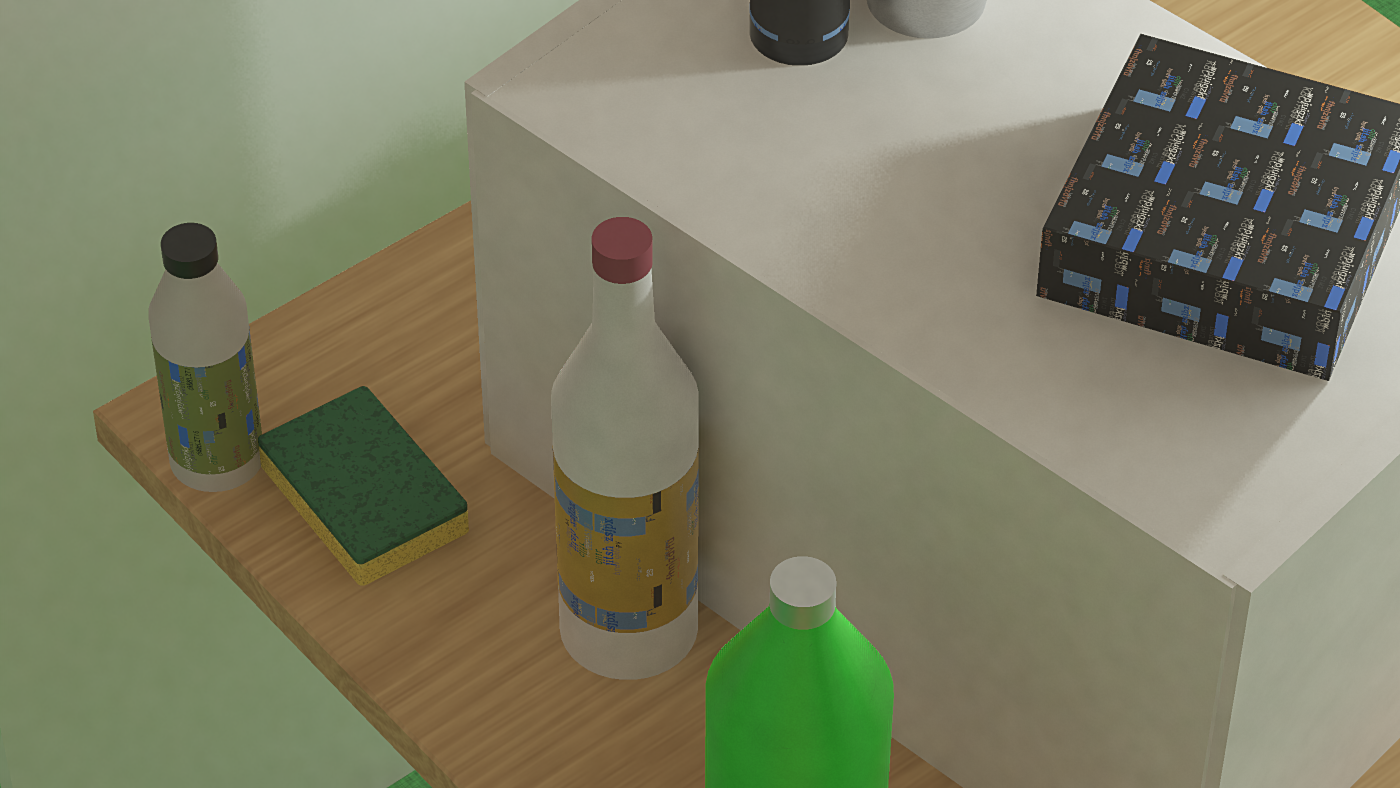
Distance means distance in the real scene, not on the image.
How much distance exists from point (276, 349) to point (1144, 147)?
1.957 ft

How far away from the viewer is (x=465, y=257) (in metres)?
2.353

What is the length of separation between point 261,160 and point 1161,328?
0.822 m

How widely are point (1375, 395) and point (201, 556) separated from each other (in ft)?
3.628

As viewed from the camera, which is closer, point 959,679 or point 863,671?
point 863,671

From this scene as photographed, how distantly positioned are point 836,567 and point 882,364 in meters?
0.173

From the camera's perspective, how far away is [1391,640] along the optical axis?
2010 millimetres

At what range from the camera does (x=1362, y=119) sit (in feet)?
6.420

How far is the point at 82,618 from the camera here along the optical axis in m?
2.716

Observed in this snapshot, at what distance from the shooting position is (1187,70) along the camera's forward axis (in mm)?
1981

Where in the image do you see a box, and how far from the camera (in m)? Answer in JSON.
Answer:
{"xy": [1227, 207], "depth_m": 1.915}

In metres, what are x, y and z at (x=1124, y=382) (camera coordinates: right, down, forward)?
(0.205, -0.006, 1.902)

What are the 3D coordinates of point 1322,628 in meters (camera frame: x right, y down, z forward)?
(0.303, 0.114, 1.916)

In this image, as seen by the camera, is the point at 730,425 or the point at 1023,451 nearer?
the point at 1023,451

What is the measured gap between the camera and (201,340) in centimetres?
213.6

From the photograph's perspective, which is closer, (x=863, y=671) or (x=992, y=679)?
(x=863, y=671)

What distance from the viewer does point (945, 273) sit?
1952 millimetres

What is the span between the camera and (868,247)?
196.4 centimetres

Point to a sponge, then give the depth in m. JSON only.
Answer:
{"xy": [363, 485], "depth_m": 2.196}
